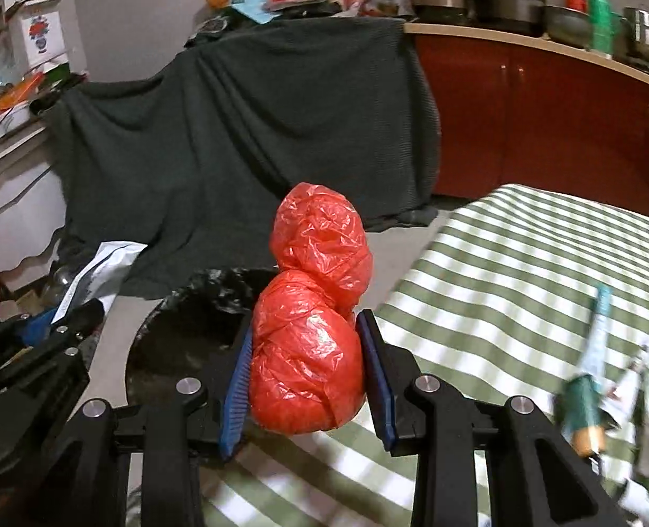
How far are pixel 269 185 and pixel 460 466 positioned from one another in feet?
4.64

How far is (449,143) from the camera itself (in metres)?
1.13

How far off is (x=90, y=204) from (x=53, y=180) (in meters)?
0.27

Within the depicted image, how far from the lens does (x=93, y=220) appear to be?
3.688 feet

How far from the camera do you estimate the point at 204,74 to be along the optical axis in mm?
1186

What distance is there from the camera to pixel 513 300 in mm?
211

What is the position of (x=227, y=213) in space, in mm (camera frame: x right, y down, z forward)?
(-427, -221, 1379)

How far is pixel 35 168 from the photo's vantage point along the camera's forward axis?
93.0 cm

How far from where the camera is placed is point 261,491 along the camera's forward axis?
0.447ft

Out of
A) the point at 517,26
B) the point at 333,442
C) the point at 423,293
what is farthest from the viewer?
the point at 517,26

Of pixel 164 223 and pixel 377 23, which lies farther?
pixel 164 223

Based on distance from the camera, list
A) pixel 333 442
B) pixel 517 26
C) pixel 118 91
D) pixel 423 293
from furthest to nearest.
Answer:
1. pixel 118 91
2. pixel 517 26
3. pixel 423 293
4. pixel 333 442

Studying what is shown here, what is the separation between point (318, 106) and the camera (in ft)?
3.80

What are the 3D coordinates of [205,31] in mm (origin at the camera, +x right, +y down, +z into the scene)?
(-533, -1056, 1130)

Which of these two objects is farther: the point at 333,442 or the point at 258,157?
the point at 258,157

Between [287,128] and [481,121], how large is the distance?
30.30 inches

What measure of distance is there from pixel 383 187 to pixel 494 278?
1.09 metres

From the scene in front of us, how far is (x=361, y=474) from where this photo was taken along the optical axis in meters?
0.14

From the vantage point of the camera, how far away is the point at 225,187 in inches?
53.50

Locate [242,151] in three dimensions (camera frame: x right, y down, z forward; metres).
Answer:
(-0.357, -0.488, 1.331)

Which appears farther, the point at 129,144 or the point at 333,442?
the point at 129,144

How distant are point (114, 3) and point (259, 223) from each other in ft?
7.06

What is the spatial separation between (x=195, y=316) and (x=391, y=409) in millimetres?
329
